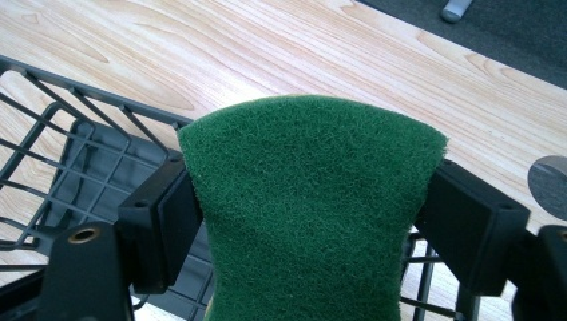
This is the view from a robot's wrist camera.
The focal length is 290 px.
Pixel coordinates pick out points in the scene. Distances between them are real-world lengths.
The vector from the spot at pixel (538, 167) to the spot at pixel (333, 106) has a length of 23.3 cm.
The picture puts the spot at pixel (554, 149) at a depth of 22.3 cm.
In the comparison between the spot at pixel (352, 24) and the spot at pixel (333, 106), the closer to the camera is the spot at pixel (333, 106).
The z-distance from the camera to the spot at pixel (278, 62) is 25.6 cm.
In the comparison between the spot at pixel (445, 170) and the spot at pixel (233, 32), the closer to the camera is the spot at pixel (445, 170).
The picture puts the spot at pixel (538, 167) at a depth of 22.2 cm.
